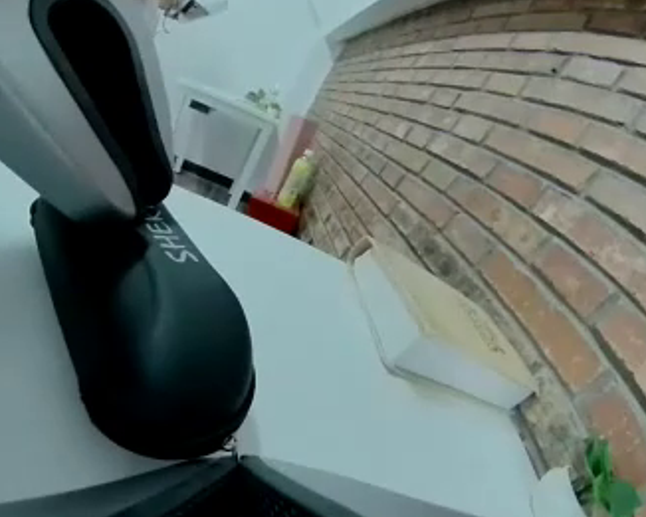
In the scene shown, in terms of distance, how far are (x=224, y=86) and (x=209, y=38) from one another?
38.9 cm

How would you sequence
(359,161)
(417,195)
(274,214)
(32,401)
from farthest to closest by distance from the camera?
(274,214) > (359,161) > (417,195) > (32,401)

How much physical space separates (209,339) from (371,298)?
0.686 feet

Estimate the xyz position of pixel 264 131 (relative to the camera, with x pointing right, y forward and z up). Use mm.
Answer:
(-298, 1629, 712)

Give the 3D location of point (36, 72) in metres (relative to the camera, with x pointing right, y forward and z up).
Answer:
(-0.075, 0.055, 0.059)

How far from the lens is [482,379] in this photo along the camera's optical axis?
270mm

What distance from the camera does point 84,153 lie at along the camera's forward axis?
2.87 inches

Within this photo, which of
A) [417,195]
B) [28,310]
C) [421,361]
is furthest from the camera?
[417,195]

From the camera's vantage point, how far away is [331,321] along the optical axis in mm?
243

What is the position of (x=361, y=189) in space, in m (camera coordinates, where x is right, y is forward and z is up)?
(0.118, 0.933, 0.208)

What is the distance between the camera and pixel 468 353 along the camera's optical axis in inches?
9.45

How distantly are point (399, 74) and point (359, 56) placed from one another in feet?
2.288

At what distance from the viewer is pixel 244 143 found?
235.5 cm

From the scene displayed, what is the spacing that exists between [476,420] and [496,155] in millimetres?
458

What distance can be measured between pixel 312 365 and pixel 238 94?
8.250ft

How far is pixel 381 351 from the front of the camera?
0.246m

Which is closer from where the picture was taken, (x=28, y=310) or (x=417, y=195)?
(x=28, y=310)

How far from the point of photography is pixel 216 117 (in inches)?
87.39

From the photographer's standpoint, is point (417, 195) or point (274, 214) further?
point (274, 214)

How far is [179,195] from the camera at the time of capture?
0.277 meters

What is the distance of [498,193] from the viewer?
496 mm

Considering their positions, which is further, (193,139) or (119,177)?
(193,139)

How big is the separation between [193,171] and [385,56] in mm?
1793
